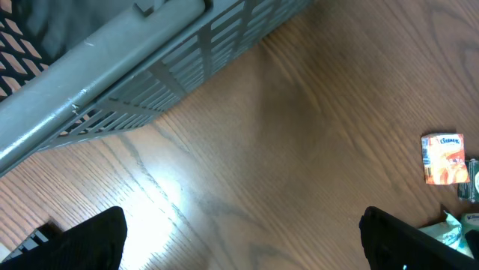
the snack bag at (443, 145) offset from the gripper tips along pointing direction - 24 centimeters
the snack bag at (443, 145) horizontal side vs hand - right
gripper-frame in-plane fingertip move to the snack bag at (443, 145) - right 30 centimeters, then down 10 centimeters
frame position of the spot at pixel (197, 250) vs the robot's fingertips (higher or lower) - lower
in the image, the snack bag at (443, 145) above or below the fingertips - above
